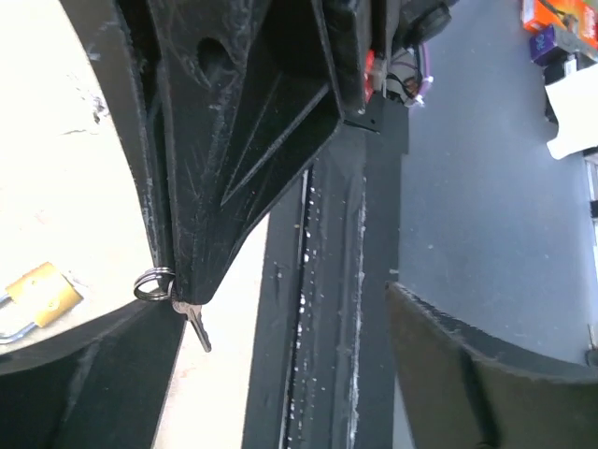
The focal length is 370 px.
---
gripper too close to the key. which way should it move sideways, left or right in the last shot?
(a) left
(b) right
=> b
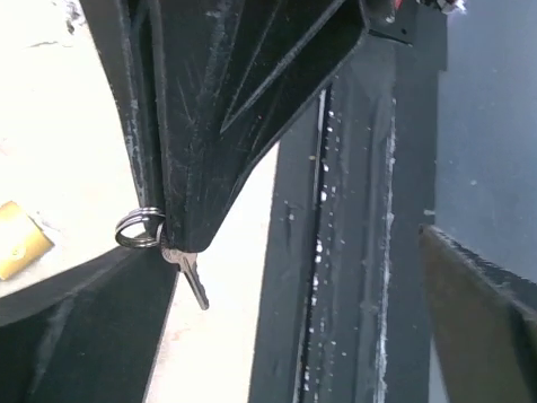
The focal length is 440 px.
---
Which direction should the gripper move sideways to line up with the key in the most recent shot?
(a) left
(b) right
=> a
